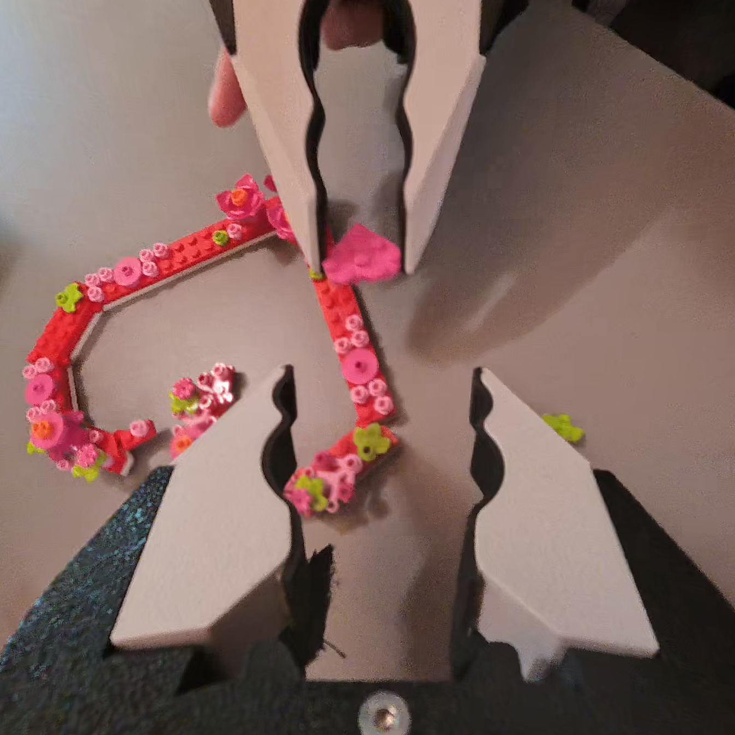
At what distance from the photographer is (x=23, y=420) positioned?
23.0 centimetres

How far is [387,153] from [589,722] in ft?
0.798

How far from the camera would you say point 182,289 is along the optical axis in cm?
23.7

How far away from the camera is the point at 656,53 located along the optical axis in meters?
0.239

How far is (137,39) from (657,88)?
1.015 feet

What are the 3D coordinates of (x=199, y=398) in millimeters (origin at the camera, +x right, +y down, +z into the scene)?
(-74, 16, 197)

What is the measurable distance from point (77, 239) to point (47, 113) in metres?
0.107

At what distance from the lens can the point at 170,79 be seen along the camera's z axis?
0.294 metres

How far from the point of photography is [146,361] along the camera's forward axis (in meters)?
0.226

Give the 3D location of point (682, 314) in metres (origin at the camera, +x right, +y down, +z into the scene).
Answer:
(0.128, -0.020, 0.177)

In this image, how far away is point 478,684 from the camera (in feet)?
0.160

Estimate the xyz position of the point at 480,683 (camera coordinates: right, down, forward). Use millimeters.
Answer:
(15, 41, 52)

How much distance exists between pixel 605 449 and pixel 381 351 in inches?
3.97

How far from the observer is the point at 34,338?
24.8 centimetres

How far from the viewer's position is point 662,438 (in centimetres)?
16.2

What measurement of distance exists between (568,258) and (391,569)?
0.501ft

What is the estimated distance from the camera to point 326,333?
0.689 feet

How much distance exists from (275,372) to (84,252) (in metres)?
0.199
